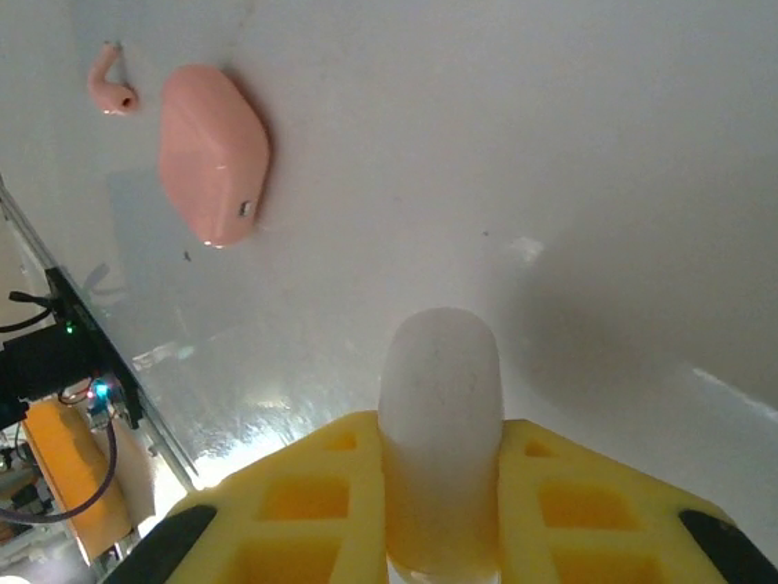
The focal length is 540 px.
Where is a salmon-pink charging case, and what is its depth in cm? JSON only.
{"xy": [213, 145], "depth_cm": 16.0}
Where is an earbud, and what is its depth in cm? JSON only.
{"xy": [115, 100], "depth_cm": 23.7}
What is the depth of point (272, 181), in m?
0.181
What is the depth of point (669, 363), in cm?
10.1
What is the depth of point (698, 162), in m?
0.085
